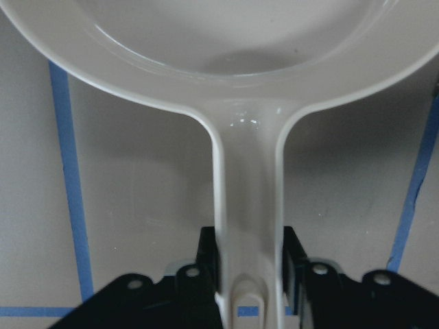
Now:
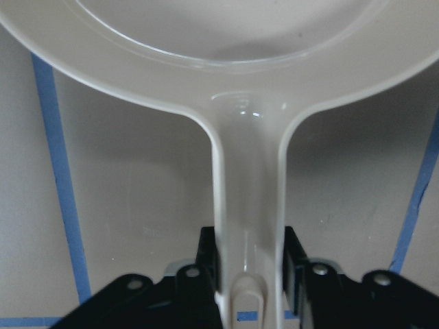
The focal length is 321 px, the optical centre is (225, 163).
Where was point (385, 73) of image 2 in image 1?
[374, 66]
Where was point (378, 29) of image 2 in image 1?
[369, 28]
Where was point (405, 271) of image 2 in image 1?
[403, 269]
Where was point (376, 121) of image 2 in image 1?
[370, 118]
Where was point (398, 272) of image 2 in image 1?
[397, 270]
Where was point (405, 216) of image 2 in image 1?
[402, 212]
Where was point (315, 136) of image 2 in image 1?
[312, 132]
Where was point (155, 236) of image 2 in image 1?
[157, 229]
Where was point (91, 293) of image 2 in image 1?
[93, 285]
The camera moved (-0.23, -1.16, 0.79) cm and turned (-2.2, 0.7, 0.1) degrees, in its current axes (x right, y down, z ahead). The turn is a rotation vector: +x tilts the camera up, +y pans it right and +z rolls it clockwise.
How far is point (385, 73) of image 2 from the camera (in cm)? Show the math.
Same point in image 1: (374, 66)
Lens distortion: small
Corrected for the turn = (374, 66) rotated by (2.2, -0.7, -0.1) degrees = (371, 53)
Shift in y = 53 - 73 = -20 px
Pixels from centre = 53 - 163 = -110 px
Depth = (focal length * move down - pixels from centre * move ahead) / shift = (321 * (-1.16) - (-110) * 0.79) / (-20) = (-372.36 - (-86.9)) / (-20) = -285.46 / (-20) = 14.3 cm
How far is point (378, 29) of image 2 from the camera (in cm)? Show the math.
Same point in image 1: (369, 28)
Lens distortion: small
Corrected for the turn = (369, 28) rotated by (2.2, -0.7, -0.1) degrees = (366, 14)
Shift in y = 14 - 29 = -15 px
Pixels from centre = 14 - 163 = -149 px
Depth = (focal length * move down - pixels from centre * move ahead) / shift = (321 * (-1.16) - (-149) * 0.79) / (-15) = (-372.36 - (-117.71)) / (-15) = -254.65 / (-15) = 17.0 cm
